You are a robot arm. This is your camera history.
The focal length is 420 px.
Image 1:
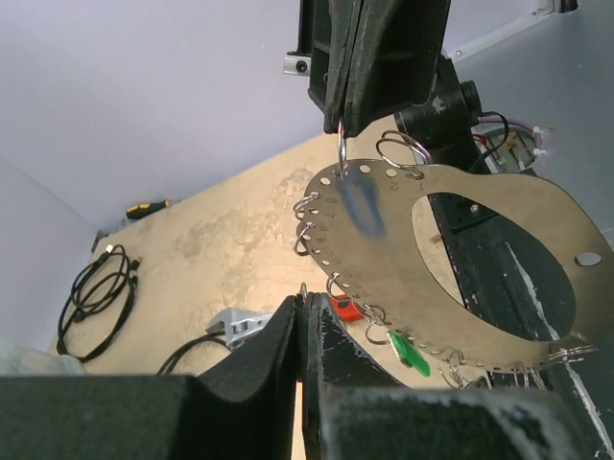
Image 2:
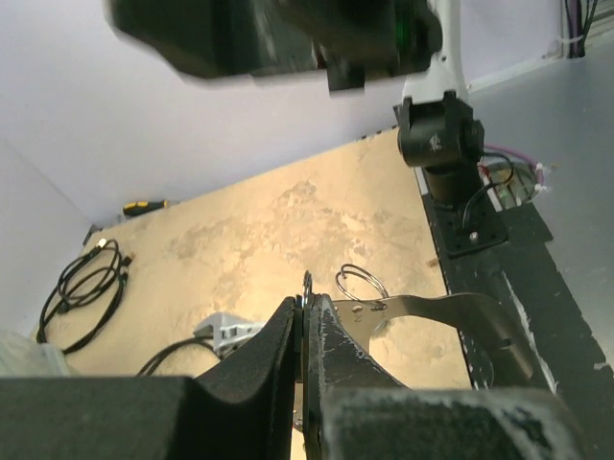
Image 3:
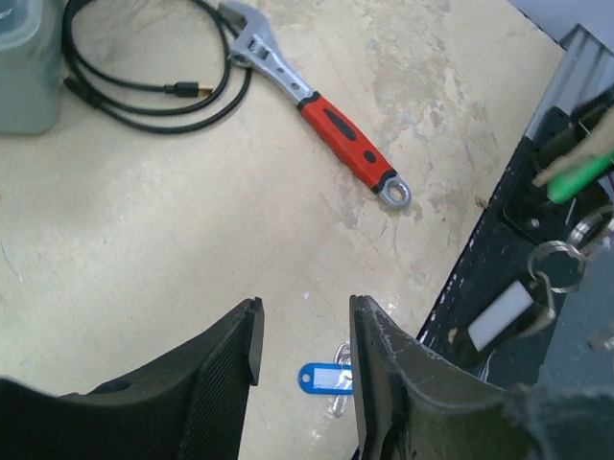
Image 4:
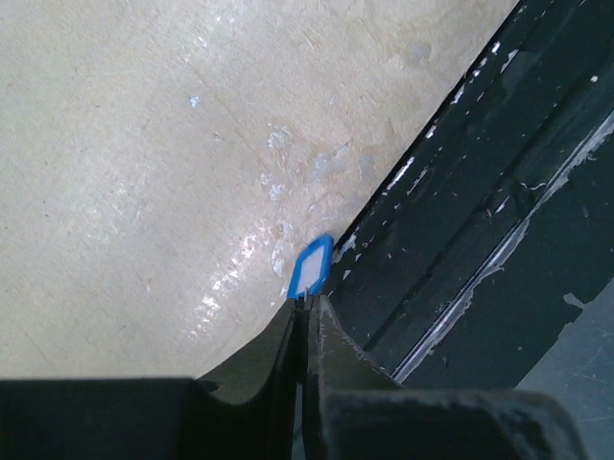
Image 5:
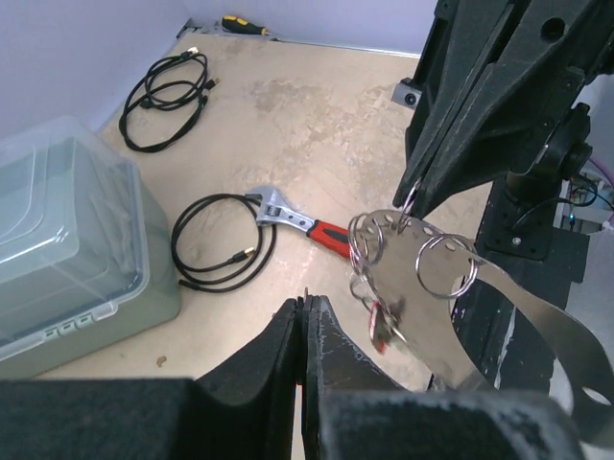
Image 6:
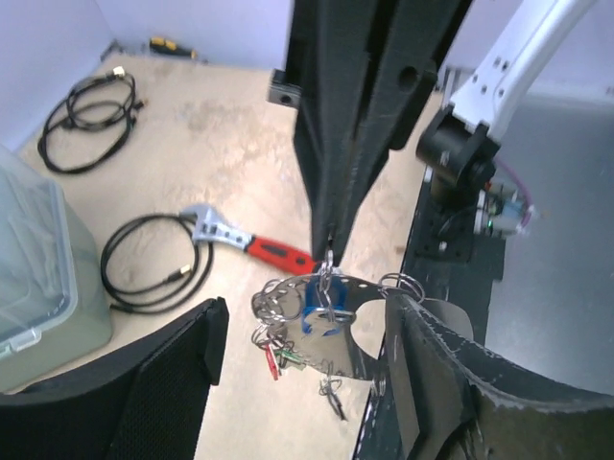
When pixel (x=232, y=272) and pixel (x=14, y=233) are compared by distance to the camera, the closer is pixel (x=14, y=233).
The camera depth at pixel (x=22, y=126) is 798 mm.
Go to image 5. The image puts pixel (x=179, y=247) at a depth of 619 mm.
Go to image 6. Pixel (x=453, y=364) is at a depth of 85 mm.
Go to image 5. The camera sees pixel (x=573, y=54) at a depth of 161 mm.
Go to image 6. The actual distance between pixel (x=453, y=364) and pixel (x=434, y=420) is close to 19 mm.
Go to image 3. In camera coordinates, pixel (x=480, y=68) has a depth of 494 mm.
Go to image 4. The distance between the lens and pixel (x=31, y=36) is 208 mm.
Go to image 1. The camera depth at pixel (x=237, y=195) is 770 mm.
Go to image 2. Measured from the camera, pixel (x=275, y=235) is 654 mm away.
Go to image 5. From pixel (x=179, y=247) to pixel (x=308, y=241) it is 196 mm.
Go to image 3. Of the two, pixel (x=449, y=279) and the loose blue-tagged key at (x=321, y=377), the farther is pixel (x=449, y=279).
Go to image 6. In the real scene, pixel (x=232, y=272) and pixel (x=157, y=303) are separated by 104 mm, point to point.
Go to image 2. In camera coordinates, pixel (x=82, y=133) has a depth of 836 mm.
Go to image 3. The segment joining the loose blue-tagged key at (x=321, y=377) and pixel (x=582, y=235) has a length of 332 mm.
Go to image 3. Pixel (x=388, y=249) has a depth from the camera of 367 mm.
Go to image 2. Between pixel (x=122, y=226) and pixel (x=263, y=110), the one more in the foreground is pixel (x=263, y=110).
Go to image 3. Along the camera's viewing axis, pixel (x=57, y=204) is 303 mm out.
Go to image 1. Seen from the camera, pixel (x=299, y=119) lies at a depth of 801 mm.
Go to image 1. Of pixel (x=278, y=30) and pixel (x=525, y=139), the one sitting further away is pixel (x=278, y=30).
